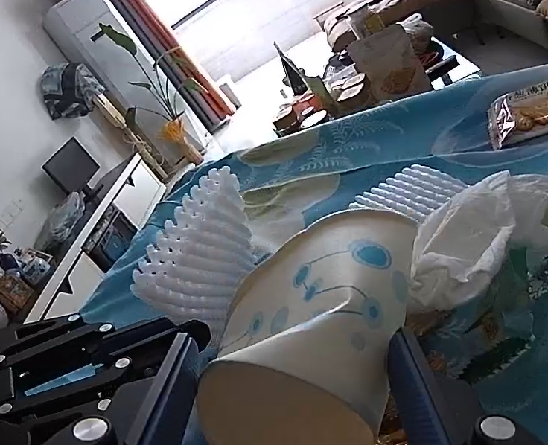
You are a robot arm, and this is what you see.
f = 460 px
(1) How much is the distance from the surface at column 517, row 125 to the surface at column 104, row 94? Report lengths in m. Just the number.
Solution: 3.348
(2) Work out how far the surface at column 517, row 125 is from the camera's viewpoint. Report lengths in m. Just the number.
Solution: 0.245
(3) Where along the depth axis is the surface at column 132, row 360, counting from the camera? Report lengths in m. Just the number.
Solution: 0.199
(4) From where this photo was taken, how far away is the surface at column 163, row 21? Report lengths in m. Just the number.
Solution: 3.503
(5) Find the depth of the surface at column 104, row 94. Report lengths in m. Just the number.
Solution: 3.150
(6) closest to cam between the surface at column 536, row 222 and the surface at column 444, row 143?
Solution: surface at column 536, row 222
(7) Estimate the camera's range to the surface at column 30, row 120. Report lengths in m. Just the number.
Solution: 2.705
